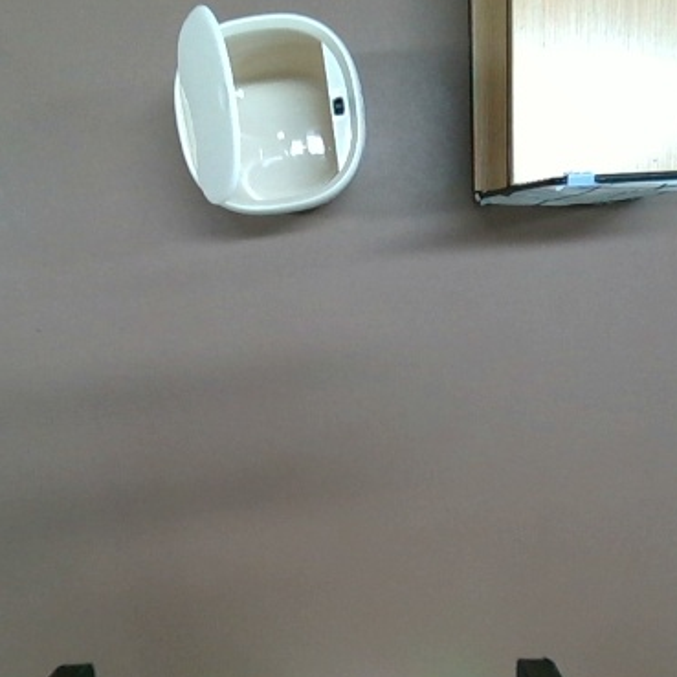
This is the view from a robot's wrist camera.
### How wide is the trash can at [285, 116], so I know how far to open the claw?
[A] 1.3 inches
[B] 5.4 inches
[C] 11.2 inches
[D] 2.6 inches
B

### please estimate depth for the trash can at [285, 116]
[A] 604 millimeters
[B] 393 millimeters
A

